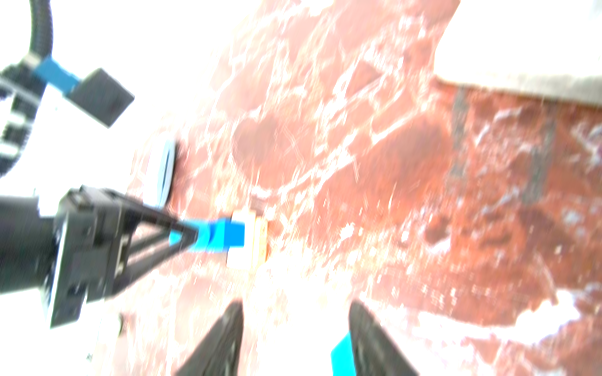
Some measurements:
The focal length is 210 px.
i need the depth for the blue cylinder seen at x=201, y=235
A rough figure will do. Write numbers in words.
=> two hundred twenty-seven millimetres
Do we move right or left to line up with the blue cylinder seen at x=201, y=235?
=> left
